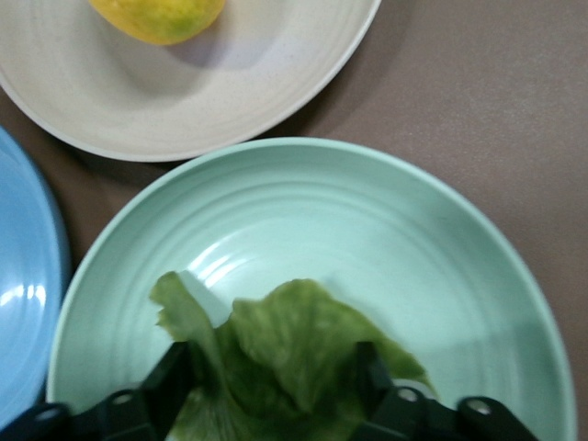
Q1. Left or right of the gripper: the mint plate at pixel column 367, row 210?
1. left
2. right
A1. 2.

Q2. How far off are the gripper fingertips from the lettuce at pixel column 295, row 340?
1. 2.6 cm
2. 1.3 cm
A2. 1.

